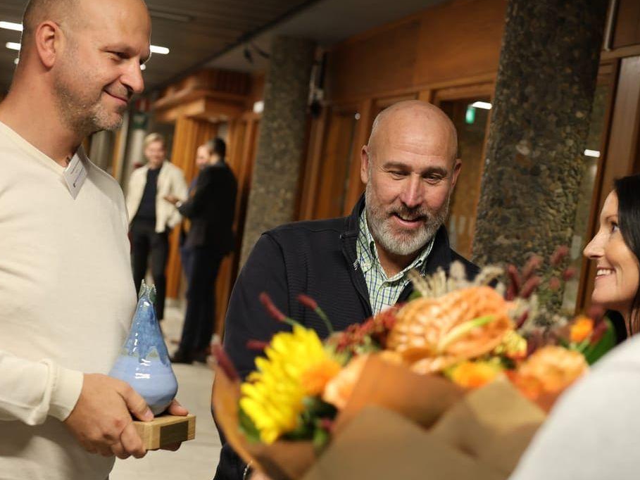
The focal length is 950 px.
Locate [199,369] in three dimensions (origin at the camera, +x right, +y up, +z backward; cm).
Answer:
(-118, -128, -942)

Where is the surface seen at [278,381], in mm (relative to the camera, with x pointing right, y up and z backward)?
(-45, -155, -1044)

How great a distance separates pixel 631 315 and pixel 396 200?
2.00ft

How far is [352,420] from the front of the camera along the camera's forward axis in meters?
0.91

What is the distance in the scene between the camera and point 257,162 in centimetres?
1024

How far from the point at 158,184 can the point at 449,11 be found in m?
5.23

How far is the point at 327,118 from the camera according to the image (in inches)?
407

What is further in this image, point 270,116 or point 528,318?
point 270,116

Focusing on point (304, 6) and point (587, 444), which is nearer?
point (587, 444)

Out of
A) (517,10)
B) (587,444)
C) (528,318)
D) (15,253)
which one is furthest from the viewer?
(517,10)

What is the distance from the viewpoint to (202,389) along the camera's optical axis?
8.27 m

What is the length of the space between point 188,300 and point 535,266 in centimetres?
860

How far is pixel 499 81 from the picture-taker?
4445 mm

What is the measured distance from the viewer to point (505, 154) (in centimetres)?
435

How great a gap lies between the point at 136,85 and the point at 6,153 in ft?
1.06

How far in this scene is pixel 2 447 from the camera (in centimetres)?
190

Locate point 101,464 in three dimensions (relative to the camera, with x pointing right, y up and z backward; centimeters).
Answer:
(-47, -48, -206)

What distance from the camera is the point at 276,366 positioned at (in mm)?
1054

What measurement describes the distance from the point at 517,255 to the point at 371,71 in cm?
503

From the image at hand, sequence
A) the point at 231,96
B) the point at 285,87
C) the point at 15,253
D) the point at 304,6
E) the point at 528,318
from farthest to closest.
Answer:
the point at 231,96 → the point at 285,87 → the point at 304,6 → the point at 15,253 → the point at 528,318

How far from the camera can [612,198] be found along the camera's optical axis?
2.30 metres

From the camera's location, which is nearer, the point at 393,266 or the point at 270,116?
the point at 393,266

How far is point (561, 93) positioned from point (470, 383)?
357 cm
